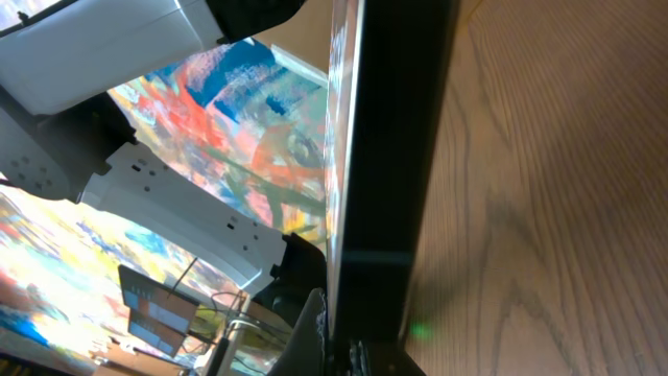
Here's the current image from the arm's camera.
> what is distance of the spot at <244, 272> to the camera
Its depth is about 13.8 inches.
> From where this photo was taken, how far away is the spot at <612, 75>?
11.3 inches or so.
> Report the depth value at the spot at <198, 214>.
Estimated at 13.3 inches.
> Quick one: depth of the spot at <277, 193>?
Estimated at 46.2 inches.
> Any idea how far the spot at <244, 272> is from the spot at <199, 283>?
roughly 62.5 inches
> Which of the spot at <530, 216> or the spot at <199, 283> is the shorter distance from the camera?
It looks like the spot at <530, 216> is nearer.
